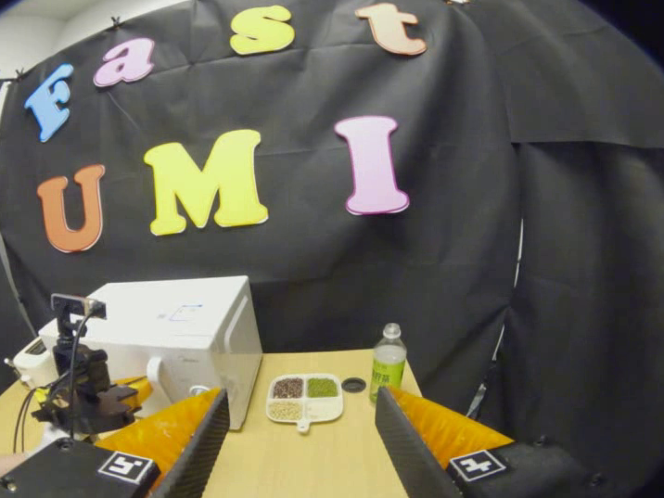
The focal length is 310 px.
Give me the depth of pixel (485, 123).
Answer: 29.7 inches
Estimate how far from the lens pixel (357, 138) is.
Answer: 29.7 inches
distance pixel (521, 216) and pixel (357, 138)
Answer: 23.1 inches
